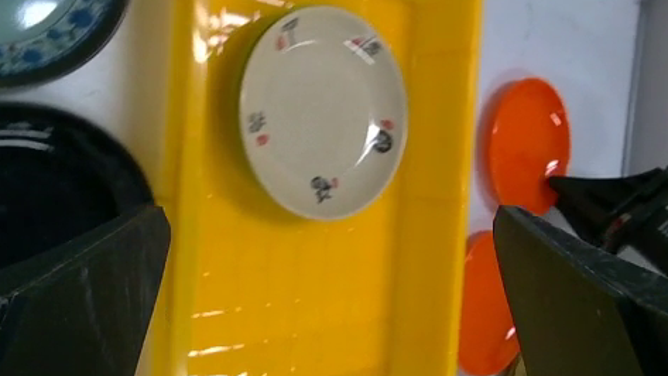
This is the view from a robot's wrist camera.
State whether the yellow plastic bin at (307, 335) appears to the right or left of the fingertips in the image. Answer in JSON.
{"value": "left"}
In the image, should the cream plate at (322, 95) move up or down to reach the yellow plastic bin at (307, 335)? Answer in JSON.
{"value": "down"}
Is the cream plate at (322, 95) positioned on the right of my jaws? Answer in JSON.
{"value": false}
